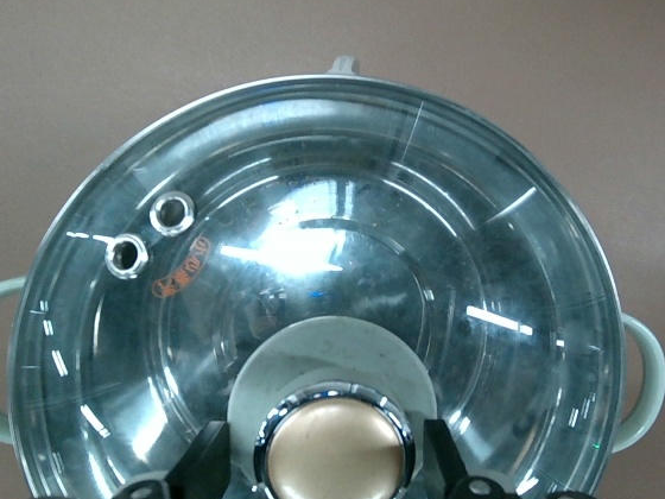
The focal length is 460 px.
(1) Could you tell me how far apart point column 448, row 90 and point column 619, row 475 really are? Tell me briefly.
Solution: ~12.3 inches
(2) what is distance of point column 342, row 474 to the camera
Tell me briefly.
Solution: Depth: 5.0 inches.
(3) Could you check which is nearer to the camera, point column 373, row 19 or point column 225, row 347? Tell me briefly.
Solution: Point column 225, row 347 is nearer.
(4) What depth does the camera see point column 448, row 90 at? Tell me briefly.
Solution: Looks like 12.2 inches.
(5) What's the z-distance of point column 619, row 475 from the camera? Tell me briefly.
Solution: I'd say 13.0 inches.
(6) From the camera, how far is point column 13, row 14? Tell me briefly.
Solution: I'd estimate 11.7 inches.
